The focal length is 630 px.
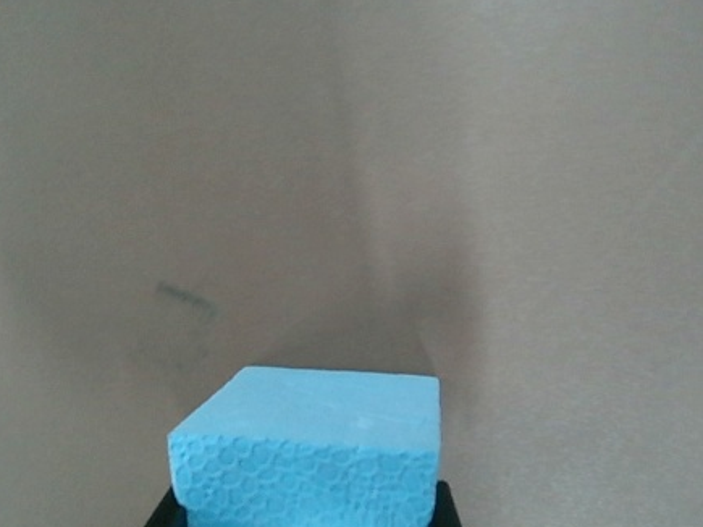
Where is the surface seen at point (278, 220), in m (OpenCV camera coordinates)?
(-0.022, -0.013, 0.188)

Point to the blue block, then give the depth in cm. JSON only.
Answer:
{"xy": [309, 453], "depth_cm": 12.8}

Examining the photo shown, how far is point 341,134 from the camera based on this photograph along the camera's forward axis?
0.185m

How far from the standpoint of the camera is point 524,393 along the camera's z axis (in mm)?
184

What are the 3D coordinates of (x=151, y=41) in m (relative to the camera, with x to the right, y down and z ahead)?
(-0.060, -0.066, 0.189)

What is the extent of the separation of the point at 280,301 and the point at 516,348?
0.072 m

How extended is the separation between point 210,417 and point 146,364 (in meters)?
0.063

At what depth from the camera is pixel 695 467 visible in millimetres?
179

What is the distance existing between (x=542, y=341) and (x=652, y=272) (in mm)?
36

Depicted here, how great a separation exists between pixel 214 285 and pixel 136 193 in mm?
37

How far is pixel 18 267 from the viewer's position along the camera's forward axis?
0.650 ft

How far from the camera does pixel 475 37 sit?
0.179 meters

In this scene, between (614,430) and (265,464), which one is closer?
(265,464)

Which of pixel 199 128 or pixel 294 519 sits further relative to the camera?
pixel 199 128

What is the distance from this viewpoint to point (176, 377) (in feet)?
0.638

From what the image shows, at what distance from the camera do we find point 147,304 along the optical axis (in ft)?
0.637

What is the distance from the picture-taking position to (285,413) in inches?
5.73
